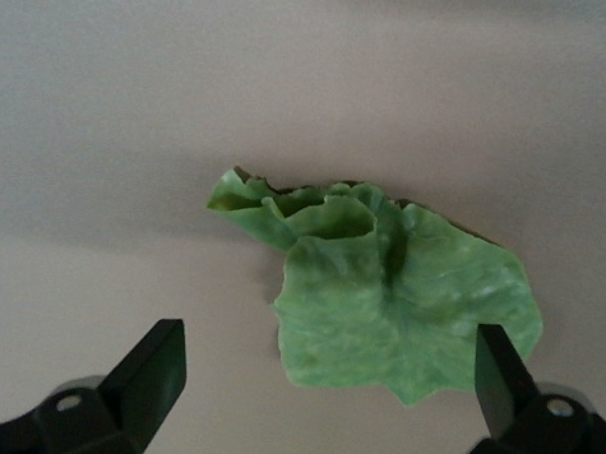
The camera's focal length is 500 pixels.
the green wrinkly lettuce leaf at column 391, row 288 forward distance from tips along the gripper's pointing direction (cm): 3.5
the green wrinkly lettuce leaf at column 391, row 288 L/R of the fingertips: right
